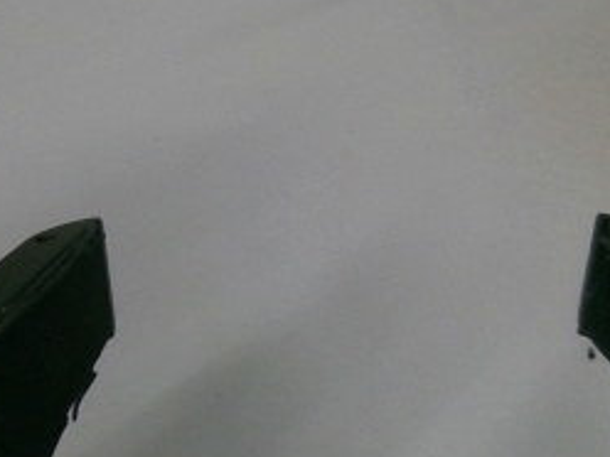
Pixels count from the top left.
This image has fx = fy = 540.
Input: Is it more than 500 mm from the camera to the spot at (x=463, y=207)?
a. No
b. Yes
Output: a
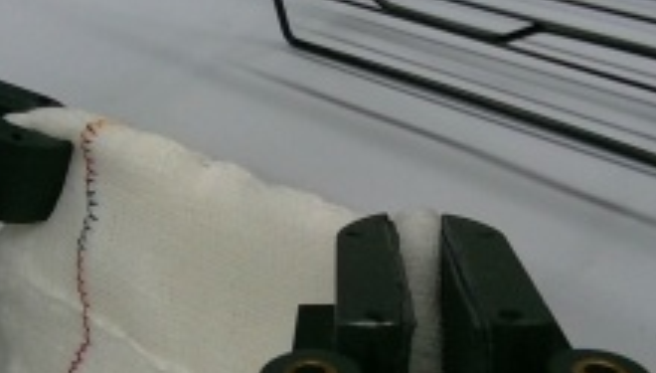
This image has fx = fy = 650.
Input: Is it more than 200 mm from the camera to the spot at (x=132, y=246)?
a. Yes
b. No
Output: b
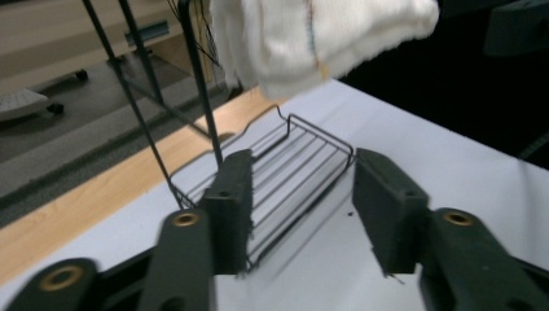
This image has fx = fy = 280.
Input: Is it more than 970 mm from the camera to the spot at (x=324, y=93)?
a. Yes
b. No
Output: b
